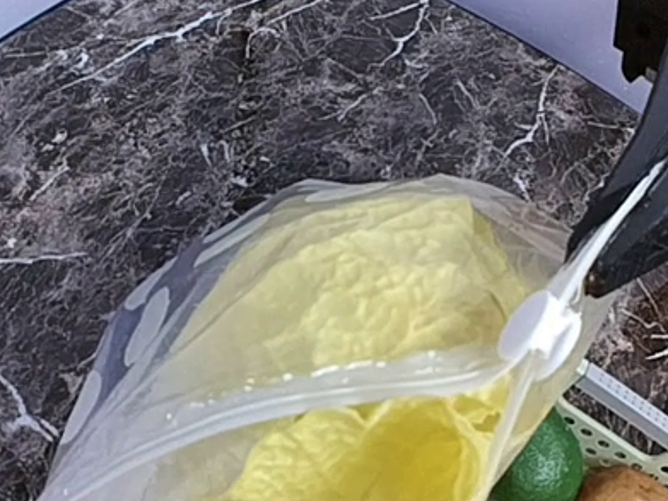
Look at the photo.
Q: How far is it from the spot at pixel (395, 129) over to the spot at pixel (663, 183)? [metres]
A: roughly 0.415 metres
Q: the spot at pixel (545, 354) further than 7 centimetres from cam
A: yep
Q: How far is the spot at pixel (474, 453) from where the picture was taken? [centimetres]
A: roughly 10.6 centimetres
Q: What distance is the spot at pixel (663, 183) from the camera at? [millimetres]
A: roughly 113 millimetres
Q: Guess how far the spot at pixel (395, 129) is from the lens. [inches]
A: roughly 20.4 inches
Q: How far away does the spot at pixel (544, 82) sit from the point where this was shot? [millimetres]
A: roughly 603 millimetres
